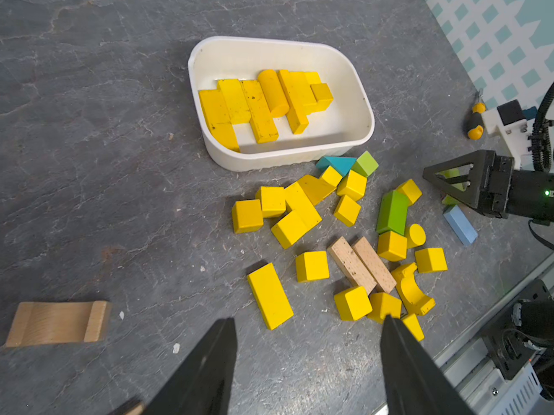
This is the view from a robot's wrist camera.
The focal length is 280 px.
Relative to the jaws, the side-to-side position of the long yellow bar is 0.039 m left.
